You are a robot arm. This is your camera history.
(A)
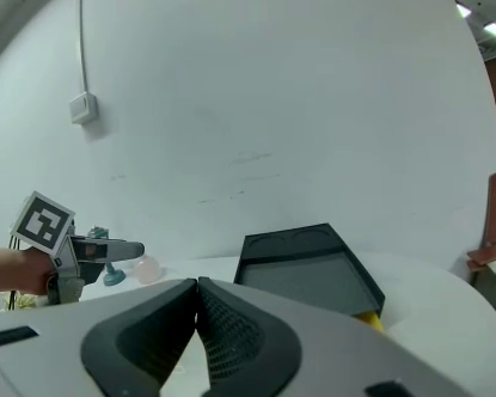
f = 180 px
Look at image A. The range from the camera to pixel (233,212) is fifty-one centimetres.
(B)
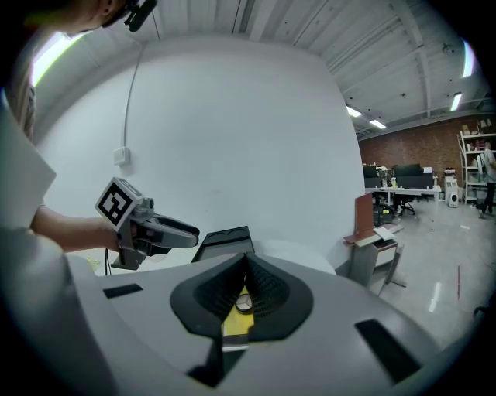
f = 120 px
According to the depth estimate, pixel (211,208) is sixty-one centimetres from the camera.
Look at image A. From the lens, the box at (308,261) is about thirty-three centimetres away.
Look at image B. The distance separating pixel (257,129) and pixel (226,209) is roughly fifty-one centimetres.
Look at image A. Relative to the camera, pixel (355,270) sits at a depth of twenty-eight centimetres.
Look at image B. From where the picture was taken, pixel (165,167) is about fifty-four centimetres away.
